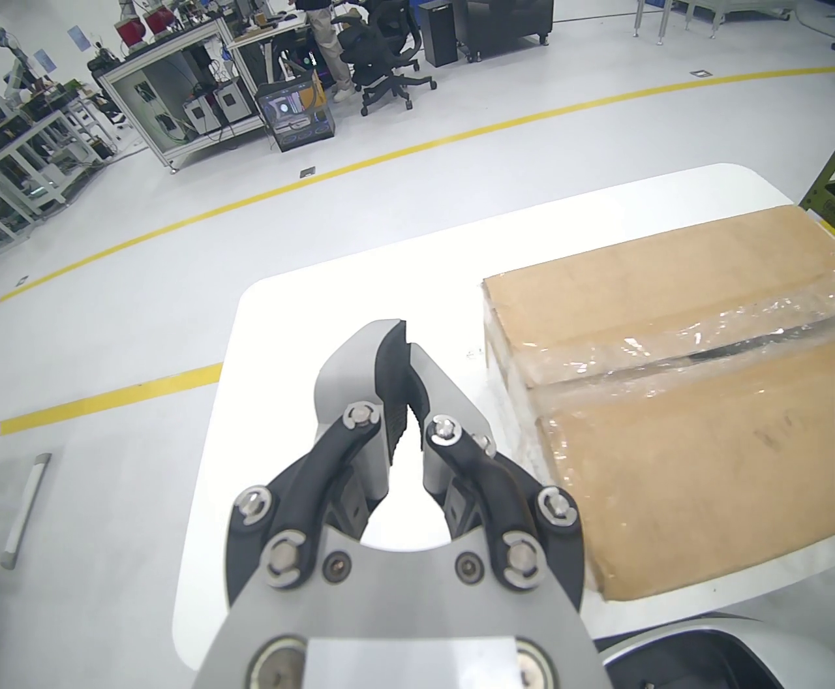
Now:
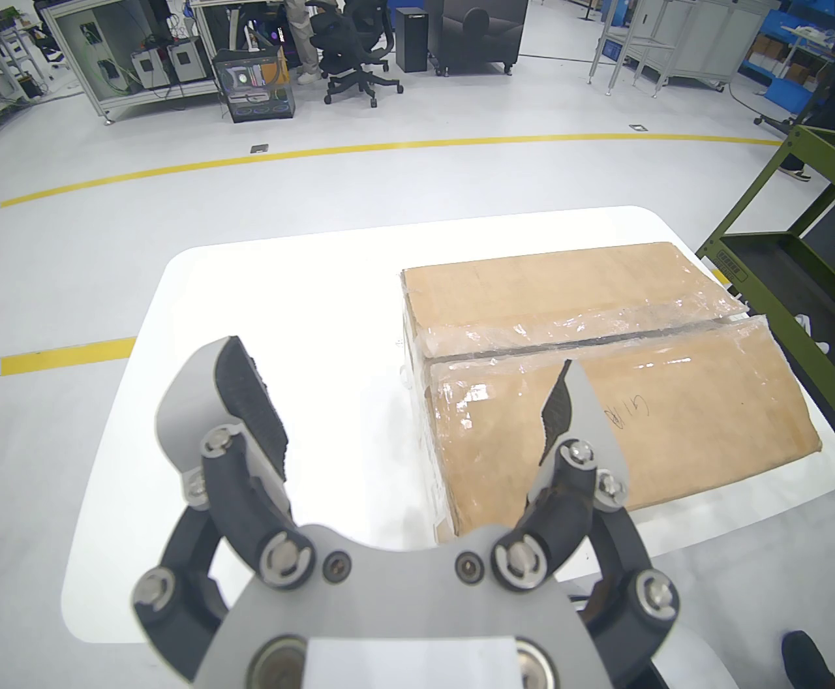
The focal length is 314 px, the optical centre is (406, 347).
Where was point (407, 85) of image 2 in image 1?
[440, 80]
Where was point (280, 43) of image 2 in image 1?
[313, 66]
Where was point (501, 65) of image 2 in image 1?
[535, 37]
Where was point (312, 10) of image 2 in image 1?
[338, 28]
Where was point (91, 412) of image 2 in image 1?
[190, 434]
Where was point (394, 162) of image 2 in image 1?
[437, 160]
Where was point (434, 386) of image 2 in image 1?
[545, 419]
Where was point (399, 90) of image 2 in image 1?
[432, 86]
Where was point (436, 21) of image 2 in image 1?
[461, 8]
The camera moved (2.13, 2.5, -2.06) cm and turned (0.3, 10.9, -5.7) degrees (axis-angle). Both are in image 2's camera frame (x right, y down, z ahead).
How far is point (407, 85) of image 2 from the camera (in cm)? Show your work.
Same point in image 1: (440, 80)
Lens distortion: too large to triangulate
Estimated depth ≈ 270.7 cm
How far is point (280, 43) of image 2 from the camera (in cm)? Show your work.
Same point in image 1: (313, 66)
Lens distortion: too large to triangulate
Estimated depth ≈ 261.8 cm
